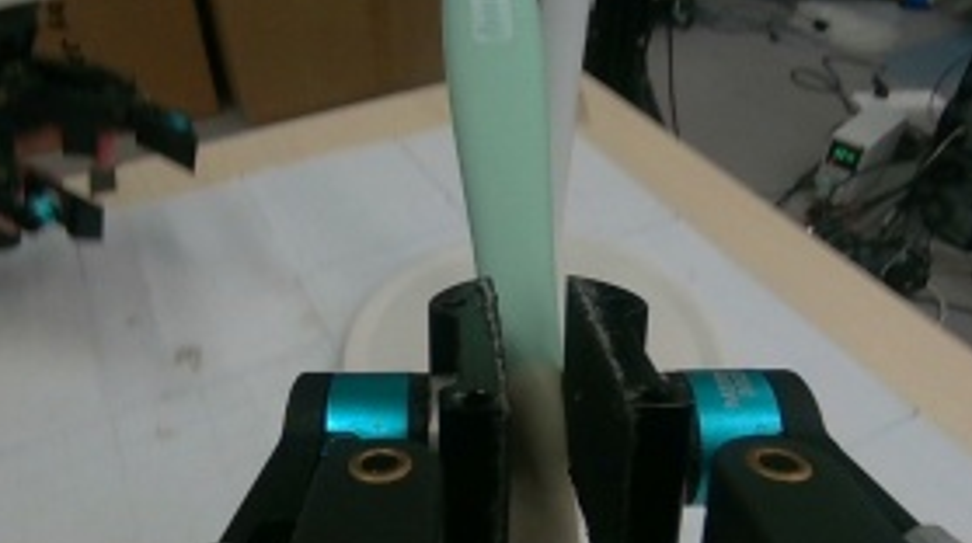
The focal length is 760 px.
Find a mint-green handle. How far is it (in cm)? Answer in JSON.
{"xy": [492, 8], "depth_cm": 12.5}
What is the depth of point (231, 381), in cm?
42.1
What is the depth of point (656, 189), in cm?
55.6
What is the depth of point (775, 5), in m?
2.49
